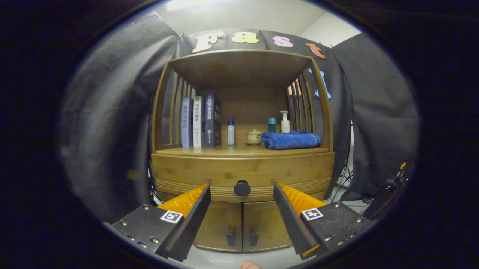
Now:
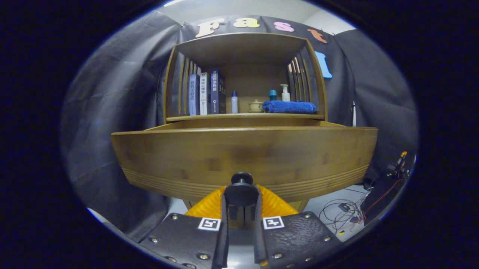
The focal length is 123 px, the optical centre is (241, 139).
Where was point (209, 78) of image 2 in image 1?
[203, 104]
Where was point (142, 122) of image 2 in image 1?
[134, 144]
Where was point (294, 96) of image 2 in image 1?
[294, 124]
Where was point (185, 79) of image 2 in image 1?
[177, 101]
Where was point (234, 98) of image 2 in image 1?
[230, 127]
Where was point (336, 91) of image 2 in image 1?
[335, 112]
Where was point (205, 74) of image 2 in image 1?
[199, 98]
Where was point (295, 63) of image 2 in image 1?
[296, 85]
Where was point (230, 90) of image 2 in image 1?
[226, 118]
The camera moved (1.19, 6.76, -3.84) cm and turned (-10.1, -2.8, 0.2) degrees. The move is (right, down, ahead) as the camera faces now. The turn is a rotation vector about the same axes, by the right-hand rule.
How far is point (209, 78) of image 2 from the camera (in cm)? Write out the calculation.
Match in image 1: (203, 104)
Lens distortion: too large to triangulate
Depth ≈ 50.9 cm
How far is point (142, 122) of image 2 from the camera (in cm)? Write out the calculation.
Match in image 1: (134, 144)
Lens distortion: too large to triangulate
Depth ≈ 54.8 cm
